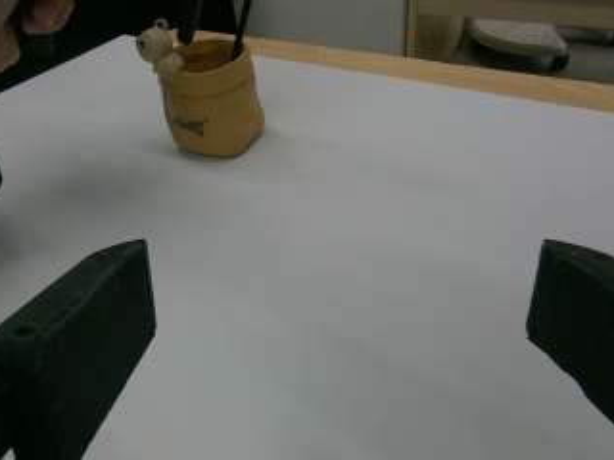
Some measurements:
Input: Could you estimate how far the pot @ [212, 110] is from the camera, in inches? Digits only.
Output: 12.7
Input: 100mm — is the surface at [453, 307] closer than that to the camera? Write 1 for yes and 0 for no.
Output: 0
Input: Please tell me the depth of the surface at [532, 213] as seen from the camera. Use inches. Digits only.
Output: 10.7
